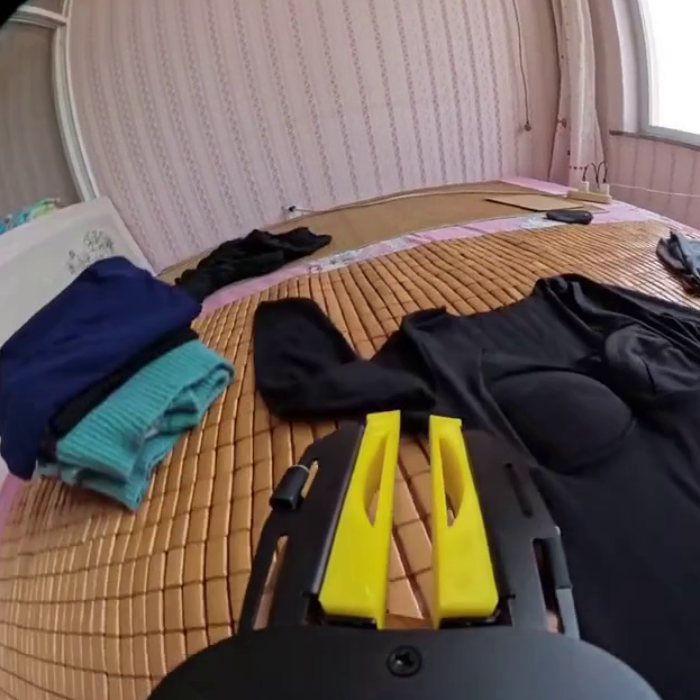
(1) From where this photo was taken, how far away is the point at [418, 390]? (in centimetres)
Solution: 33 cm
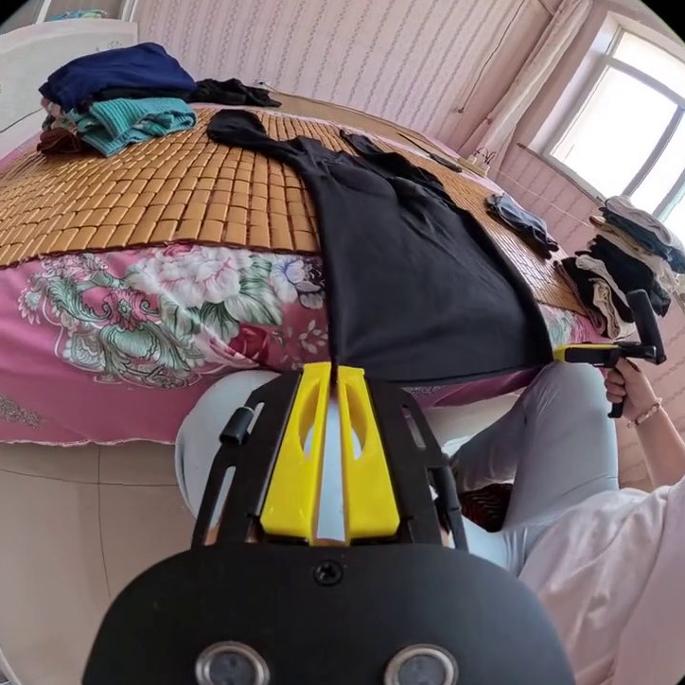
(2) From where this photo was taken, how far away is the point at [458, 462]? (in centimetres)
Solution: 72 cm
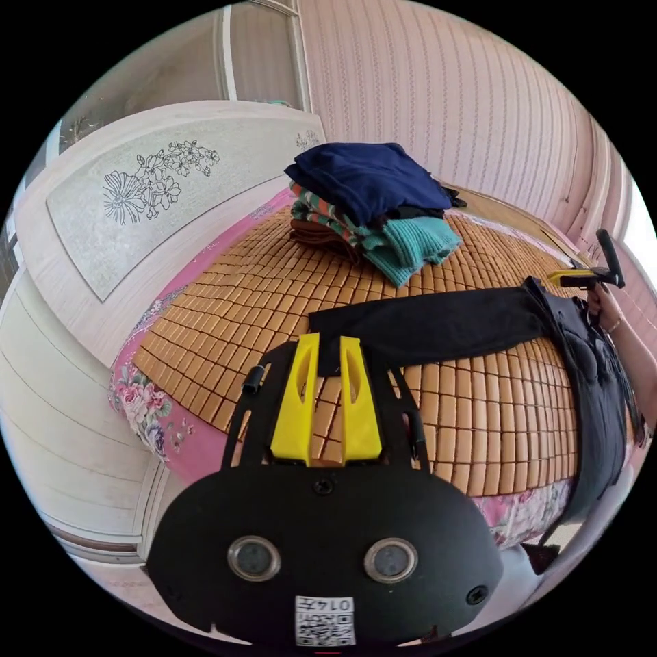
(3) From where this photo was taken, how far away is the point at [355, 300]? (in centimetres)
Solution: 34 cm
